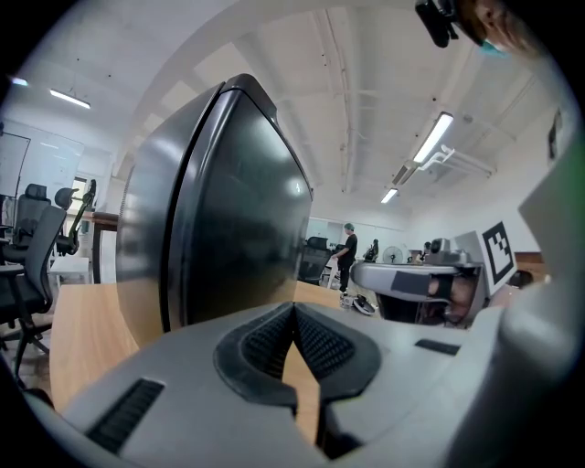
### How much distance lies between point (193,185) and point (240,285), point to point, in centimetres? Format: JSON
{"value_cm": 13.2}

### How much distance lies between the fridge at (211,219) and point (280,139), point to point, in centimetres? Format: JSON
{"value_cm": 15.7}

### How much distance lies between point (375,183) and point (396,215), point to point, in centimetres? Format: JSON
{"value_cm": 182.3}

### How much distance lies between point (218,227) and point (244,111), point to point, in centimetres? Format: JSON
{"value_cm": 12.2}

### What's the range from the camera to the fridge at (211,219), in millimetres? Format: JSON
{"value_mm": 111}

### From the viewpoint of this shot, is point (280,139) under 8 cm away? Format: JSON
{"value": false}

